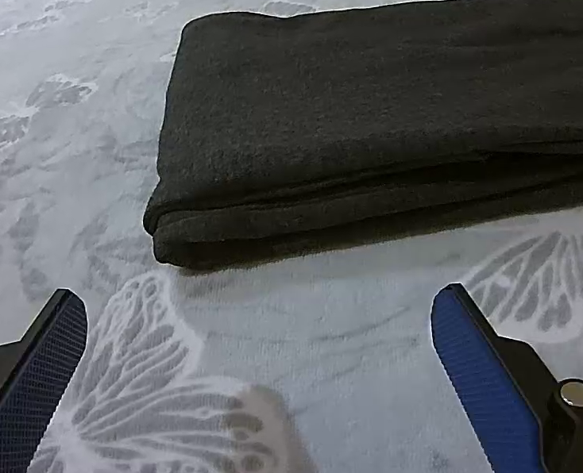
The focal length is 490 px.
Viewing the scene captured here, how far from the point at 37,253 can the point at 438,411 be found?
0.603 feet

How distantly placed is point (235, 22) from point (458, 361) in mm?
286

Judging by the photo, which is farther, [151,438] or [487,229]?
[487,229]

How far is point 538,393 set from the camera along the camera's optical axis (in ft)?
0.255

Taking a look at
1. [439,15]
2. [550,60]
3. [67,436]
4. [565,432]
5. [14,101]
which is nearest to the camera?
[565,432]

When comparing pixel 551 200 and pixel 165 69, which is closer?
pixel 551 200

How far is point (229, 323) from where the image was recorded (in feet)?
0.589

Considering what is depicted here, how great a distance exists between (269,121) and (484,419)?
0.162 meters

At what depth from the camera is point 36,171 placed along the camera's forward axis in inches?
10.22

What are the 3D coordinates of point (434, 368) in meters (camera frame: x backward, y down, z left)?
(-0.155, 0.045, -0.047)

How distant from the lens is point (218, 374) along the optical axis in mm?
164

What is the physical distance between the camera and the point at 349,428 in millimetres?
146

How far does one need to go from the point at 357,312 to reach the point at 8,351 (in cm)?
12.2

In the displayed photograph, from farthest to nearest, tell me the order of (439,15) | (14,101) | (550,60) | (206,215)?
(14,101), (439,15), (550,60), (206,215)

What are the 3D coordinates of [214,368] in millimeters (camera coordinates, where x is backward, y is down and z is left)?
(-166, 46, 26)

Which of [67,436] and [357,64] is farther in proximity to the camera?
[357,64]

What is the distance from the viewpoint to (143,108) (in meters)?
0.300

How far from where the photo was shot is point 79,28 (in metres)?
0.440

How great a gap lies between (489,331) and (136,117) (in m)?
0.257

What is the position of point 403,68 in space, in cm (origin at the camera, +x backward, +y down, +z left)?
(-24.4, -8.7, -6.0)

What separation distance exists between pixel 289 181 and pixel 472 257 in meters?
0.078

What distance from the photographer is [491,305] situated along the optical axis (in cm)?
16.8

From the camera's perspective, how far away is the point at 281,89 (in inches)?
9.44
